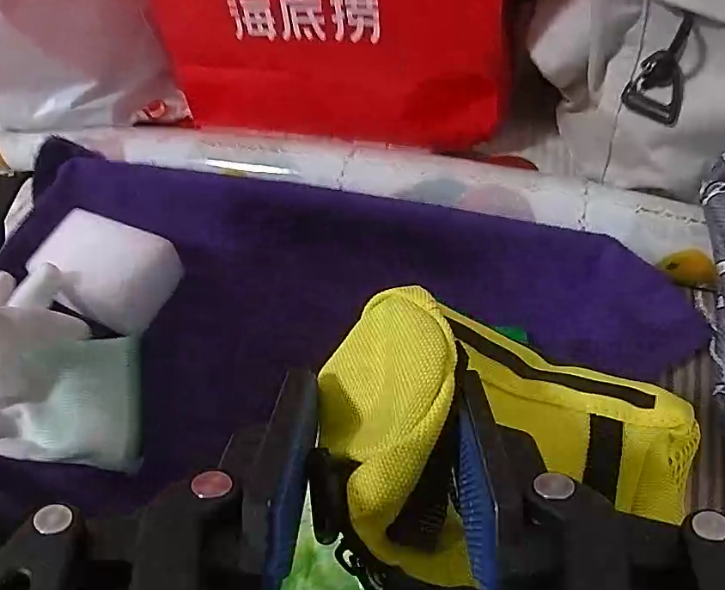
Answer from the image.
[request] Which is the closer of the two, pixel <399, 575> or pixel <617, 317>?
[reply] pixel <399, 575>
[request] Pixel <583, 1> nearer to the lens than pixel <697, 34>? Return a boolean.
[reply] false
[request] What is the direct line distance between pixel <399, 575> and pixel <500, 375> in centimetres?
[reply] 5.8 cm
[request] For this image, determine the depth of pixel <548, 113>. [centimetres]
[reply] 33.6 cm
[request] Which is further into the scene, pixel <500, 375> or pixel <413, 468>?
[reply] pixel <500, 375>
